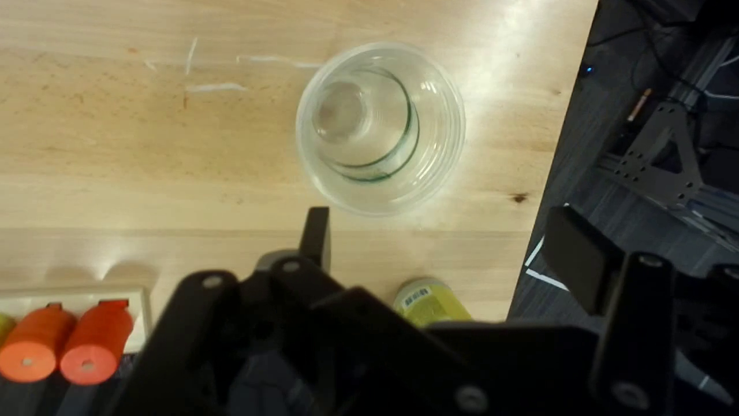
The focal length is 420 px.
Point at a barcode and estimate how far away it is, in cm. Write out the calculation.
Location: (424, 290)
Edge pixels: (403, 304), (429, 288)
Size in pixels = sqrt((429 - 403)^2 + (304 - 288)^2) = 31 px
Actual size: about 3.0 cm
Distance from the camera = focal length * actual size / size in pixels = 420 * 3.0 / 31 = 40.6 cm
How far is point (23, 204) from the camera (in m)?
0.311
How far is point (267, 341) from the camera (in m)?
0.116
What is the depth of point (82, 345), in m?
0.299
